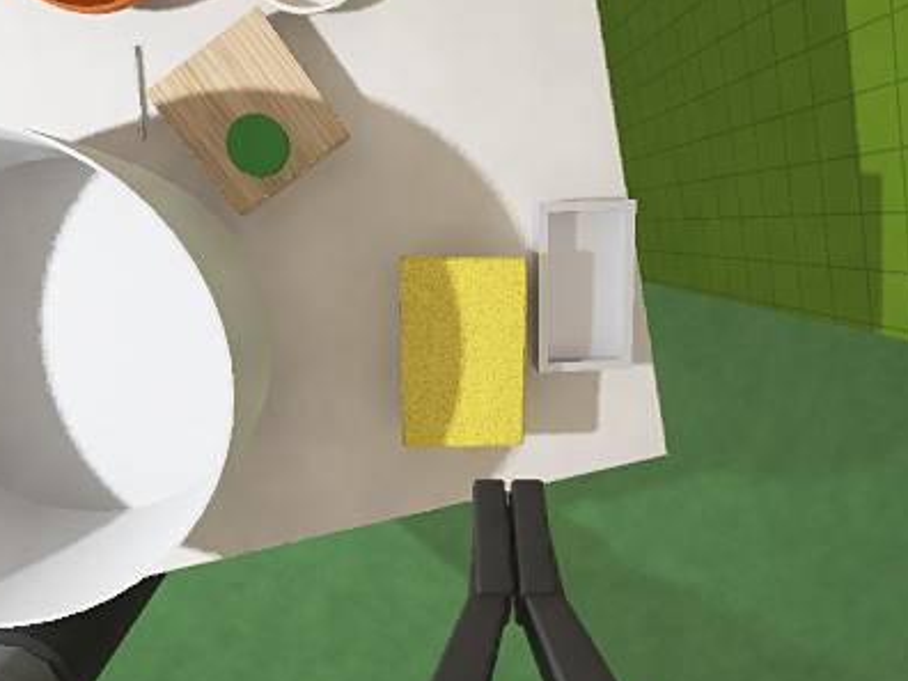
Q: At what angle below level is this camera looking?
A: Around 79°
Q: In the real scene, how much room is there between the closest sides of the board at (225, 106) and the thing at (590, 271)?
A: Around 119 millimetres
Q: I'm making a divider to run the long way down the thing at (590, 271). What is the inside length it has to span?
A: Around 93 millimetres
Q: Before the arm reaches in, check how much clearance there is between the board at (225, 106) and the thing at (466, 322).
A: Around 76 millimetres
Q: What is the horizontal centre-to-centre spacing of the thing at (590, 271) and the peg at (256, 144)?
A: Around 212 millimetres
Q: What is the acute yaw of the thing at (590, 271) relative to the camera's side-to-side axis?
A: Around 89°
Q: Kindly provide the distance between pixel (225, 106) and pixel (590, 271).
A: Around 240 millimetres
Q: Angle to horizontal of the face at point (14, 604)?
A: Around 90°
